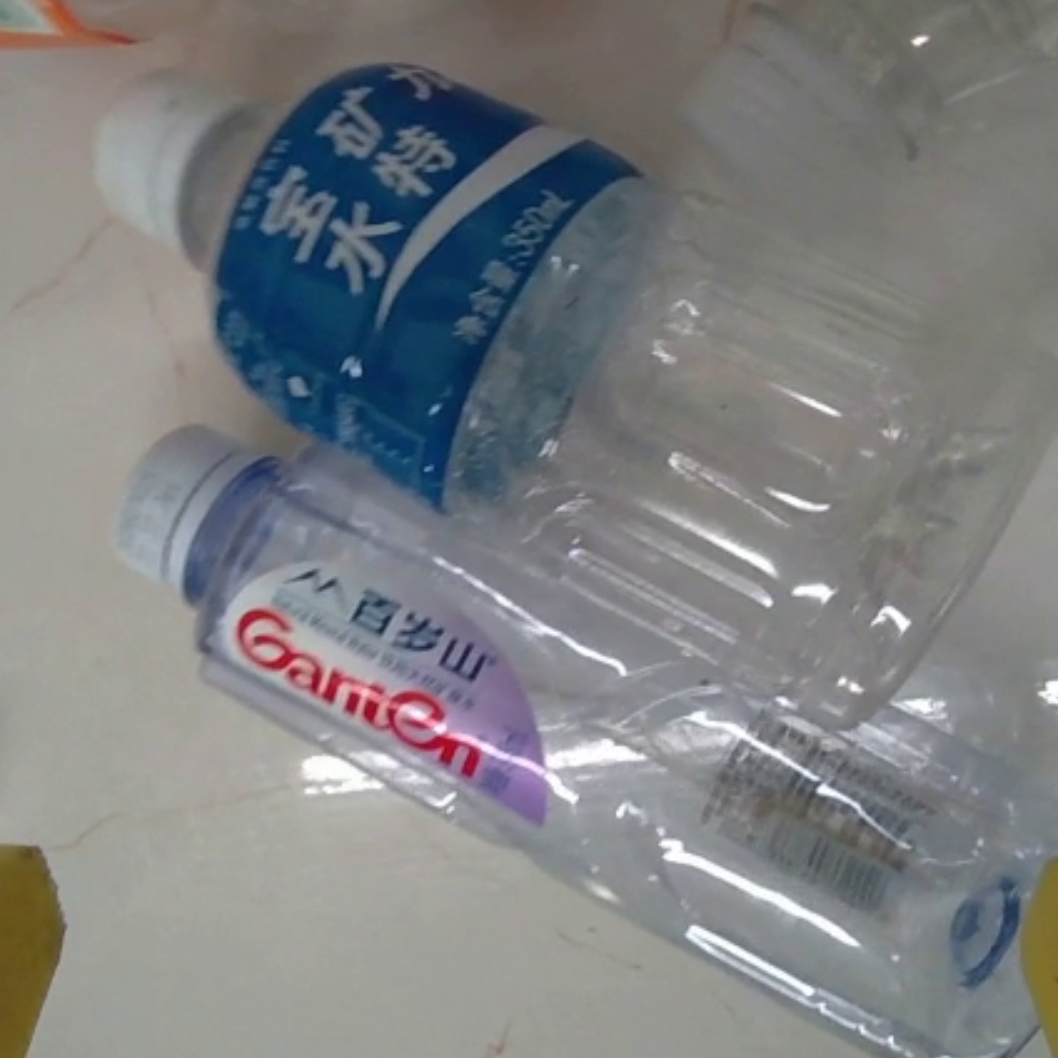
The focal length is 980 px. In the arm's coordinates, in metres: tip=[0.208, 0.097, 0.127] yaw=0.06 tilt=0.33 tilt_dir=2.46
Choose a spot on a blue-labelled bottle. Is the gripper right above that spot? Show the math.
Blue-labelled bottle: pixel (455, 285)
Going straight down, the gripper lands at: (649, 643)
Gap right in the image ≈ -0.027 m
Gap up in the image ≈ 0.058 m
Image right, in the arm's axes = (cos(yaw), sin(yaw)) = (cos(0.06), sin(0.06)) = (0.998, 0.060)
Image up, in the arm's axes = (-sin(yaw), cos(yaw)) = (-0.060, 0.998)
Move = gap right × image right + gap up × image up = -0.027 × (0.998, 0.060) + 0.058 × (-0.060, 0.998) = (-0.030, 0.056) m
Target = tip + move = (0.208, 0.097) + (-0.030, 0.056) = (0.178, 0.153) m
Distance to move = √((-0.030)² + 0.056²) = 0.064 m
Lined up (within 0.02 m)? 0.064 ≥ 0.02, so no
